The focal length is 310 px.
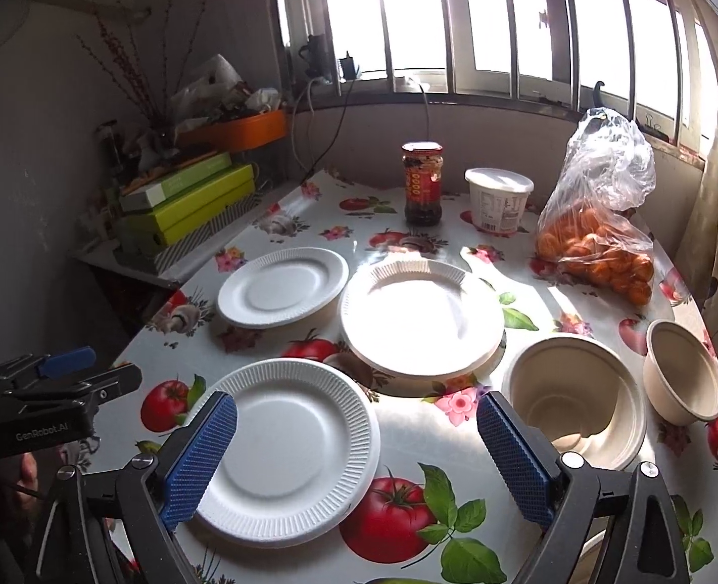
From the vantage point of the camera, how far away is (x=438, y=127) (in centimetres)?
61.1

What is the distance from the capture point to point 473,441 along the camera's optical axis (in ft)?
0.706

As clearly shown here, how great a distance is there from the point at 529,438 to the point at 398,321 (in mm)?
257

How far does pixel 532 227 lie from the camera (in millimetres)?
496

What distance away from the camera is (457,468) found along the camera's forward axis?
19.9cm

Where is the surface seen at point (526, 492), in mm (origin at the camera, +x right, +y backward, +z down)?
(47, -64, 55)

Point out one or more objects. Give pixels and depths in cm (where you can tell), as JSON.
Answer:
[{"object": "red-lidded sauce jar", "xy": [423, 184], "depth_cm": 47.2}, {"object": "barred window", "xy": [457, 25]}, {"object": "glossy fruit-and-flower printed oilcloth", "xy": [406, 545], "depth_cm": 15.6}]

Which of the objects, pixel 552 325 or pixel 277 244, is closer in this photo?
pixel 552 325

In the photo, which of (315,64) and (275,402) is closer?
(275,402)

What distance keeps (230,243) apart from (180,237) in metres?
0.141

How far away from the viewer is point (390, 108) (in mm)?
627

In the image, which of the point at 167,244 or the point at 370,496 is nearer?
the point at 370,496

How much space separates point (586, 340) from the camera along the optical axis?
213 millimetres

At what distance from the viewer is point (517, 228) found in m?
0.480

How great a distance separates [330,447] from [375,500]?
5.7cm

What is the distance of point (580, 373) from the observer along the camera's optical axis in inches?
8.48

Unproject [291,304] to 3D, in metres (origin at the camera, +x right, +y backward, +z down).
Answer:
(-0.082, -0.371, 0.014)

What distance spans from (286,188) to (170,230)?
0.363m
